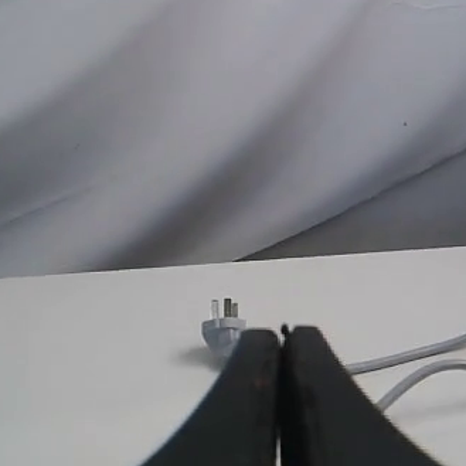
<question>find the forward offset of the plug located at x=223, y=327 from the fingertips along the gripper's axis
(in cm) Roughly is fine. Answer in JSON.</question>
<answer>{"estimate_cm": 37}</answer>
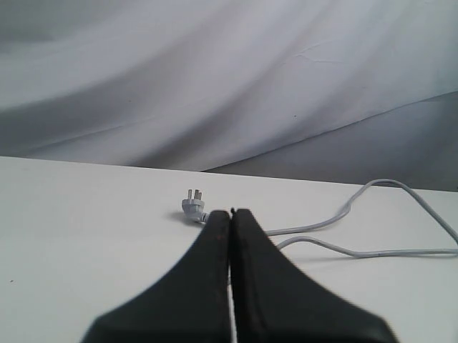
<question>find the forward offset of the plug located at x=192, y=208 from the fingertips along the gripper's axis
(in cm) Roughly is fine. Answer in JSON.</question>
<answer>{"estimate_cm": 37}</answer>
